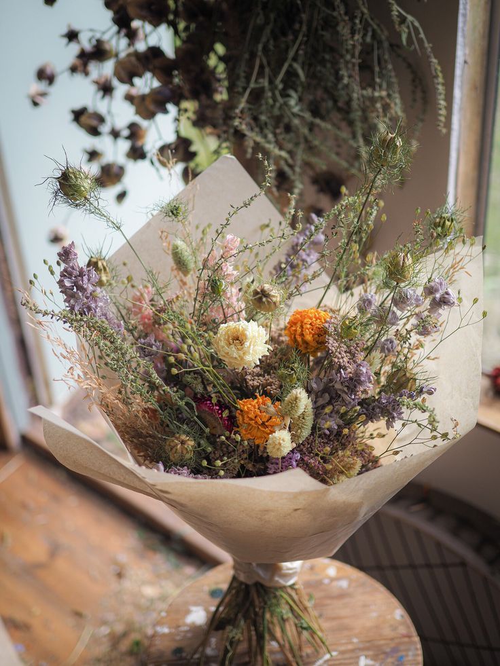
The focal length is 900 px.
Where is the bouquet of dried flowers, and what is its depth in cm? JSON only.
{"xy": [268, 367], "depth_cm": 76.6}
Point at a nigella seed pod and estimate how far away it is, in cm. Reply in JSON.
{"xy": [76, 184], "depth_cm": 71.4}
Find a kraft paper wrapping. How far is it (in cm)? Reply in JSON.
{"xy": [287, 493], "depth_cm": 66.4}
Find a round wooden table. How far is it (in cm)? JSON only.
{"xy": [335, 607], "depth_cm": 100.5}
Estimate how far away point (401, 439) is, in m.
0.800
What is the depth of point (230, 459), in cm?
73.7
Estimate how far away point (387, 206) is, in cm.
108.0
